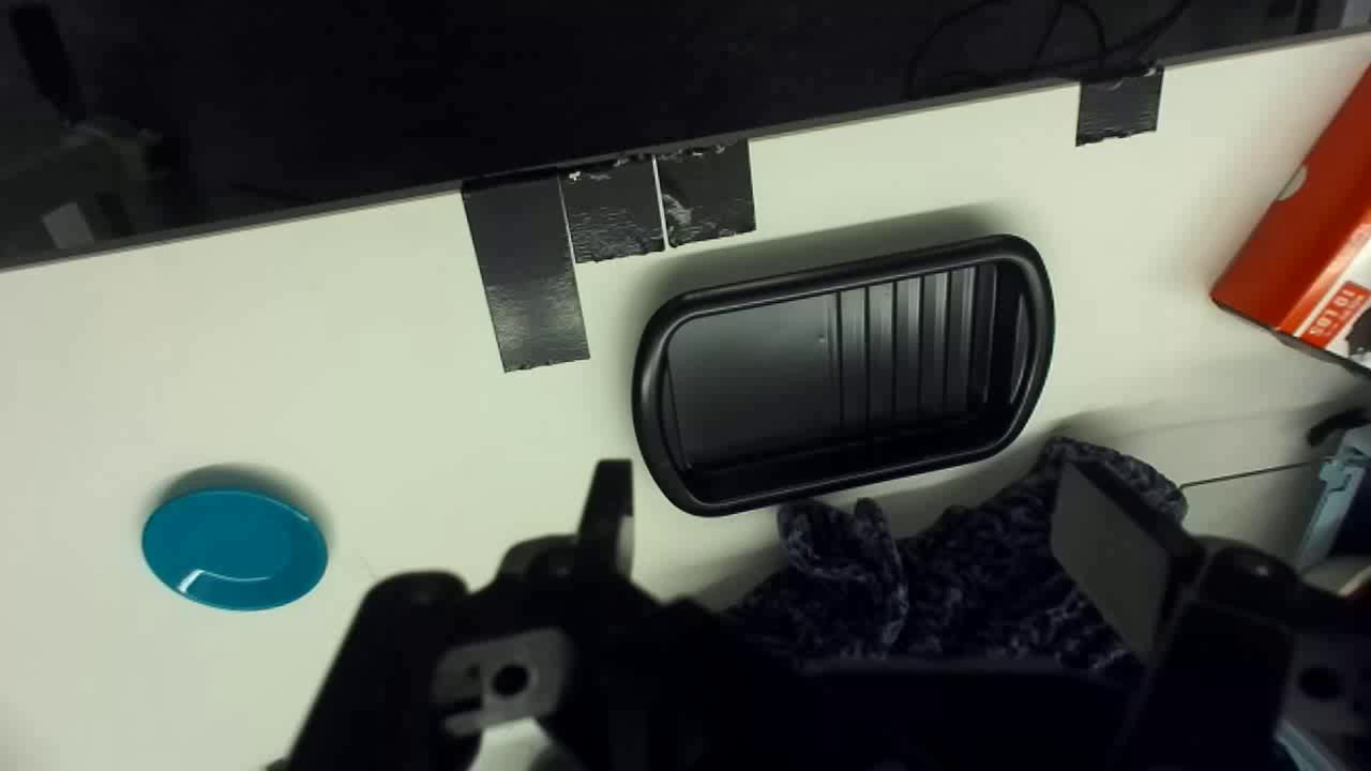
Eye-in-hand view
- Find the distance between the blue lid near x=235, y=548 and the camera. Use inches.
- approximately 18.5 in
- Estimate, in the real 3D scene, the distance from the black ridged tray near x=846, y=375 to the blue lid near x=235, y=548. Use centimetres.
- approximately 38.5 cm
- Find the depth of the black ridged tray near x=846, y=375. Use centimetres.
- approximately 49.1 cm
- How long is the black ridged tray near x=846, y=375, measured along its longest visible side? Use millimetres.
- approximately 259 mm
